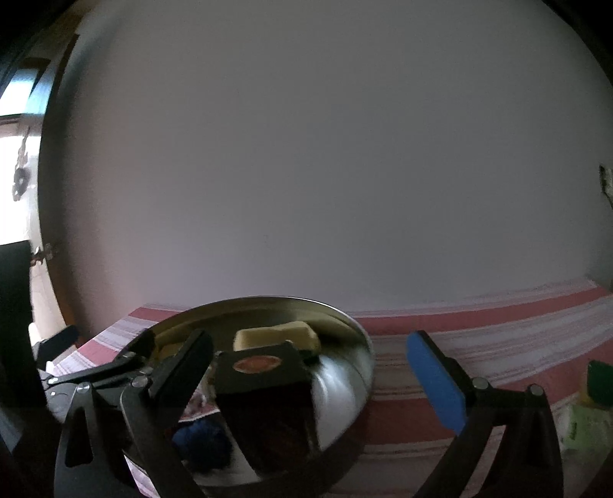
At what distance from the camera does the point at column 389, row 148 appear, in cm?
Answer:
It's roughly 34 cm from the lens.
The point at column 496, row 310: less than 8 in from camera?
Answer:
no
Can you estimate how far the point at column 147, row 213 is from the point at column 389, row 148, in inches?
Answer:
Around 21 in, point to point.
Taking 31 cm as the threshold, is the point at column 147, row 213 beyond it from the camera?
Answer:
yes
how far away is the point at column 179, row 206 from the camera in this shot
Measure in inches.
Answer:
Approximately 17 in.
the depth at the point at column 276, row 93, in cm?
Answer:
I'd say 34 cm.
